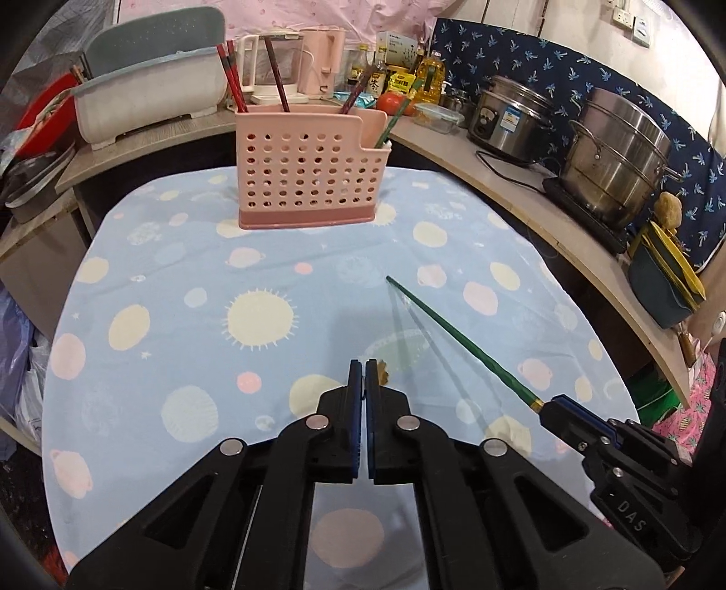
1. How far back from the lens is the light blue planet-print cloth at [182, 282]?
Roughly 24.6 cm.
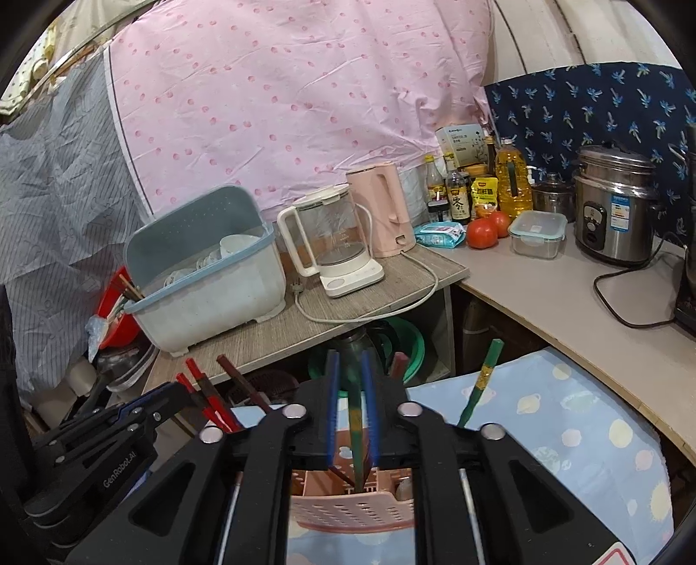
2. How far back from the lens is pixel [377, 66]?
Roughly 65.6 cm.
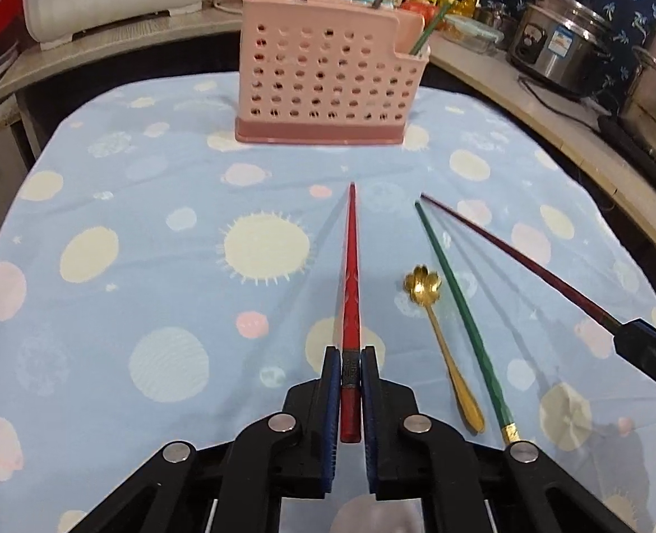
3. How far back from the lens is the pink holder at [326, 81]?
Roughly 28.9 cm.
